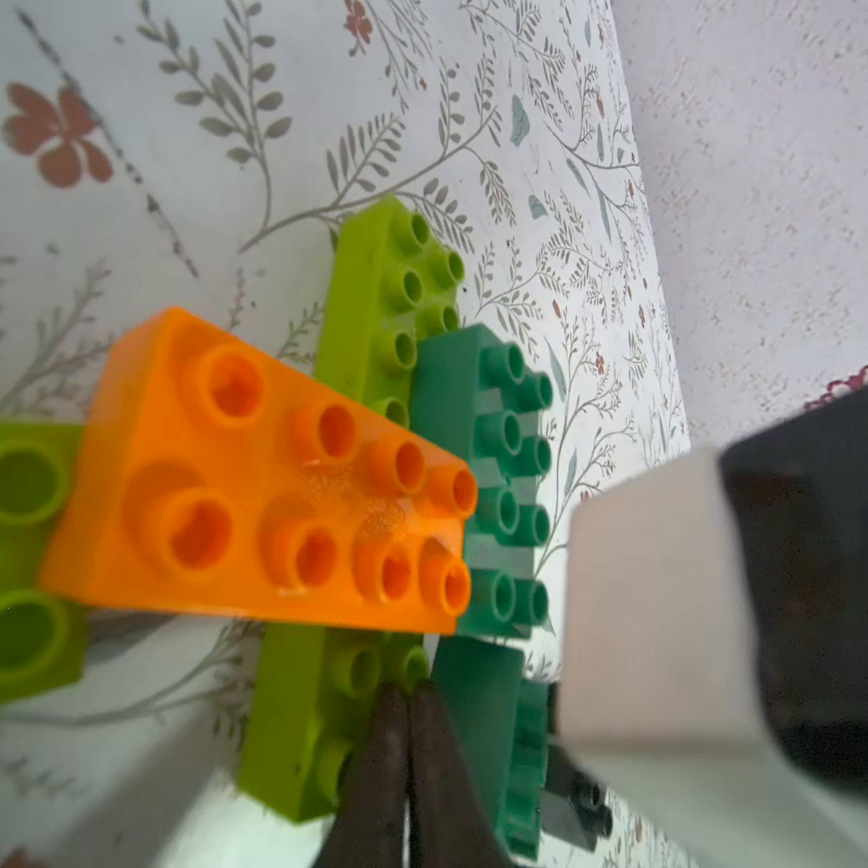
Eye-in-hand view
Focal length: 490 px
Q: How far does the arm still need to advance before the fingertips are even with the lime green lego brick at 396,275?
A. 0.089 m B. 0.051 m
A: B.
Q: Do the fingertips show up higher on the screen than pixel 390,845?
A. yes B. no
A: A.
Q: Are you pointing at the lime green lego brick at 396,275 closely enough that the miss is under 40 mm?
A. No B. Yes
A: A.
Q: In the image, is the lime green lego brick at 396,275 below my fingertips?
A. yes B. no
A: B.
